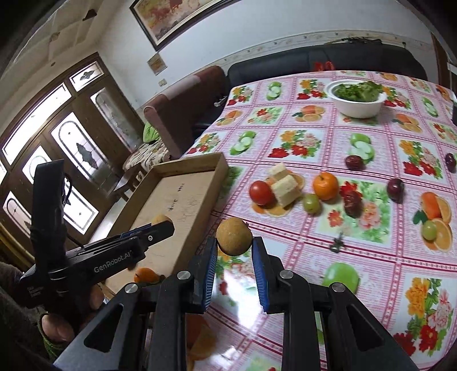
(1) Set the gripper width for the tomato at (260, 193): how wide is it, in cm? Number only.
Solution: 3.0
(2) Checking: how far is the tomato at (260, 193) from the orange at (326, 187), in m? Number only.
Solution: 0.086
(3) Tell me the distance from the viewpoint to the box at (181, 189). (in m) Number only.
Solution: 0.345
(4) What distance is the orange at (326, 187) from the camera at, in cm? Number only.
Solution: 19.2
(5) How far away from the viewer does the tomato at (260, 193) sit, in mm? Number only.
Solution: 233
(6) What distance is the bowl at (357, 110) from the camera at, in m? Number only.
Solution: 0.251
